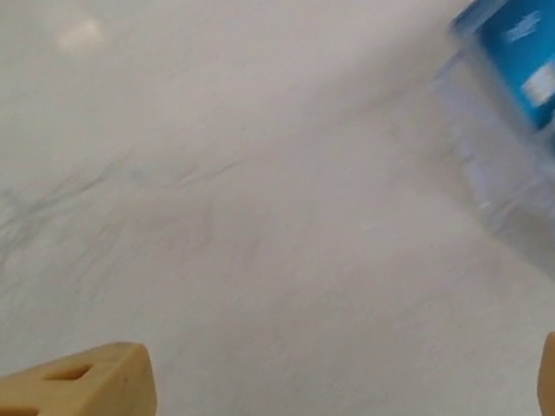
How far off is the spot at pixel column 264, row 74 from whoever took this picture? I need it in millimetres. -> It's 270 mm away.
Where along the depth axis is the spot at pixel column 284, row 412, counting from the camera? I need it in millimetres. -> 196 mm.
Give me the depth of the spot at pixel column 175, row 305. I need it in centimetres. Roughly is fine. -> Roughly 23 cm from the viewpoint.
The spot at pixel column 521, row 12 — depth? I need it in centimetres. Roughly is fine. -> Approximately 16 cm.
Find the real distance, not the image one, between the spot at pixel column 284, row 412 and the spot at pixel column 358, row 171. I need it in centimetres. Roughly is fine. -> Roughly 9 cm.
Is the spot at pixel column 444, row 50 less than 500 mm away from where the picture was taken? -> yes
